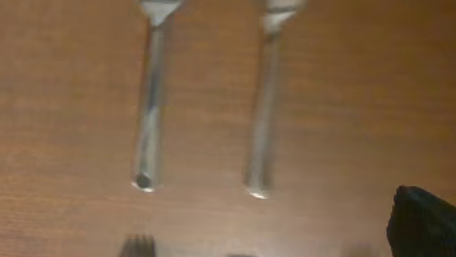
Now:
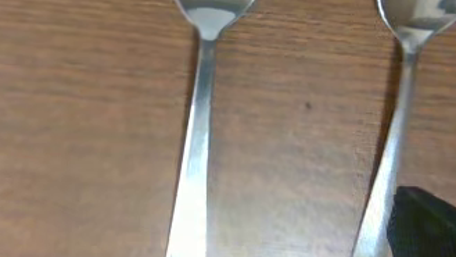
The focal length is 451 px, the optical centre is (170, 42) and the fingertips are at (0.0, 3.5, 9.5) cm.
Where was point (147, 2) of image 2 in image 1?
[120, 4]
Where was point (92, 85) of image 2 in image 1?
[86, 53]
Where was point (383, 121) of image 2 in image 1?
[259, 71]
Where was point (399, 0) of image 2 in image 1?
out of view
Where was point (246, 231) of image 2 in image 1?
[182, 144]
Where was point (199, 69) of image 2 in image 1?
[152, 43]
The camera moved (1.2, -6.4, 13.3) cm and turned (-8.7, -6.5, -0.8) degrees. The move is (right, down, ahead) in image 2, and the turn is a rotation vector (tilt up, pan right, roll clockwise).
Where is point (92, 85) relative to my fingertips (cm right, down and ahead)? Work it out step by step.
In image 1: (86, 53)
Lens distortion: small
Corrected for the turn = (86, 53) rotated by (8.7, 6.5, 0.8) degrees = (138, -16)
Parallax in y = -16 − 85 = -101 px
Pixels from centre = -16 − 42 = -58 px
Depth = (focal length × move down − pixels from centre × move ahead) ÷ parallax = (451 × (-6.4) − (-58) × 13.3) ÷ (-101) = (-2886.4 − (-771.4)) ÷ (-101) = -2115 ÷ (-101) = 20.9 cm
Right of the camera = (x − centre x) × depth ÷ focal length = (92 − 170) × 20.9 ÷ 451 = -3.6 cm
Down from the camera = (y − centre y) × depth ÷ focal length = (85 − 42) × 20.9 ÷ 451 = 2.0 cm
Offset = (right, down, depth) − fingertips = (-3.6, 2.0, 20.9) − (0.0, 3.5, 9.5) = (-3.6, -1.5, 11.4) cm
Would the fingertips close on that exact spot? no
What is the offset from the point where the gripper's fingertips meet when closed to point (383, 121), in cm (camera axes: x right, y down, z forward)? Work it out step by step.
In image 1: (259, 71)
Lens distortion: small
Corrected for the turn = (259, 71) rotated by (8.7, 6.5, 0.8) degrees = (314, 4)
Parallax in y = 4 − 121 = -117 px
Pixels from centre = 4 − 42 = -38 px
Depth = (focal length × move down − pixels from centre × move ahead) ÷ parallax = (451 × (-6.4) − (-38) × 13.3) ÷ (-117) = (-2886.4 − (-505.4)) ÷ (-117) = -2381 ÷ (-117) = 20.4 cm
Right of the camera = (x − centre x) × depth ÷ focal length = (383 − 170) × 20.4 ÷ 451 = 9.6 cm
Down from the camera = (y − centre y) × depth ÷ focal length = (121 − 42) × 20.4 ÷ 451 = 3.6 cm
Offset = (right, down, depth) − fingertips = (9.6, 3.6, 20.4) − (0.0, 3.5, 9.5) = (9.6, 0.1, 10.9) cm
Would the fingertips close on that exact spot? no
